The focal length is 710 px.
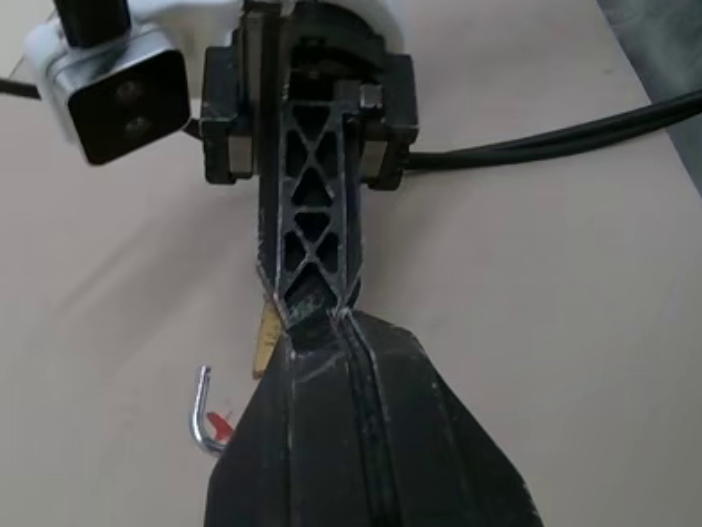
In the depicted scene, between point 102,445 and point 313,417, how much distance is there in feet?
0.578

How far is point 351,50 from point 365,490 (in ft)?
0.532

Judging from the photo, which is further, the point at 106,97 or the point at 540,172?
the point at 540,172

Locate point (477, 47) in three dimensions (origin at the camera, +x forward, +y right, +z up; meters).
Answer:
(0.343, 0.059, 0.102)

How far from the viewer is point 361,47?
205 mm

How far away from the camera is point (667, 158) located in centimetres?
25.7

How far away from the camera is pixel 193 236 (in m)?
0.288

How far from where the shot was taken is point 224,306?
0.836ft

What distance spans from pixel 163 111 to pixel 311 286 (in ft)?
0.253

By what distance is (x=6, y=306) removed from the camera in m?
0.287

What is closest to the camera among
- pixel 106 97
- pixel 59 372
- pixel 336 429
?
pixel 336 429

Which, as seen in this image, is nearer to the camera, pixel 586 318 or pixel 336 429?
pixel 336 429

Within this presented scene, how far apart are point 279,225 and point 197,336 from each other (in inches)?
3.28

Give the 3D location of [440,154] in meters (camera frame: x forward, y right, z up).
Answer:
(0.280, 0.034, 0.042)

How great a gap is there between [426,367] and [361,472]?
0.055ft

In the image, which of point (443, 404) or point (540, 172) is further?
point (540, 172)

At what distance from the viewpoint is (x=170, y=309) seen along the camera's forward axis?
26.0 cm

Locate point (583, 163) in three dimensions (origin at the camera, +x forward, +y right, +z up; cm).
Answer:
(26.5, 8.4, 3.6)

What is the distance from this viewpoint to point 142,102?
0.665 feet

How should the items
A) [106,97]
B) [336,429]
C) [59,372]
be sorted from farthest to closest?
[59,372] → [106,97] → [336,429]

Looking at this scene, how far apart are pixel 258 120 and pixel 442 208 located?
0.297 ft

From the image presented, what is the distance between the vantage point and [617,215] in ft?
0.796

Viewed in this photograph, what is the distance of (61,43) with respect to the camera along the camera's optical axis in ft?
0.641
